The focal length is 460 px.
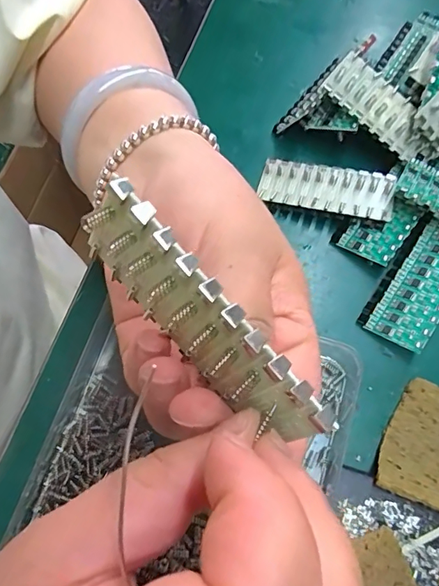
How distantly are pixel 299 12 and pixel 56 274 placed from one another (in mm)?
271

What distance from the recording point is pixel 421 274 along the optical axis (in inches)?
10.17

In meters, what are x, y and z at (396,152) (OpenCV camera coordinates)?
(0.103, -0.082, 0.278)

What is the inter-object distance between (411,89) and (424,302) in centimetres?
12.9

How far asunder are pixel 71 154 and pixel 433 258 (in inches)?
7.79

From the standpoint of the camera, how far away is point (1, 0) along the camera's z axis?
0.688ft

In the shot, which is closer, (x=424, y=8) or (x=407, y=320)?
(x=407, y=320)

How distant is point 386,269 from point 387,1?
0.223 metres

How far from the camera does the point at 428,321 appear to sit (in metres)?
0.245

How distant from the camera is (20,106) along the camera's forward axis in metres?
0.261

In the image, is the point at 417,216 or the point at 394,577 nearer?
the point at 394,577

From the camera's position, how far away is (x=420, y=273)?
25.9 centimetres

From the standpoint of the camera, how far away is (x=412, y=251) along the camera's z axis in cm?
26.5

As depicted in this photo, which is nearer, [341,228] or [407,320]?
[407,320]

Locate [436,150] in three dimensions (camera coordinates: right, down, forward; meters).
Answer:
(0.125, -0.081, 0.273)

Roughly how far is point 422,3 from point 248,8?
12.5 centimetres

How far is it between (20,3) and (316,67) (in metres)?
0.192

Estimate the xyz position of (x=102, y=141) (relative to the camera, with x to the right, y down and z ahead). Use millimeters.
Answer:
(-50, -64, 197)

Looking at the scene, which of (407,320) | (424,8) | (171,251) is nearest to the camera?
(171,251)

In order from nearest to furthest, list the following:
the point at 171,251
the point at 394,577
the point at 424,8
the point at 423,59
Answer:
the point at 171,251 → the point at 394,577 → the point at 423,59 → the point at 424,8

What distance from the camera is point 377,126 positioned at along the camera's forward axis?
27.6 cm

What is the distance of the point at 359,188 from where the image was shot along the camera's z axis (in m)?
0.280

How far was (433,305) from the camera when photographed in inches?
9.76
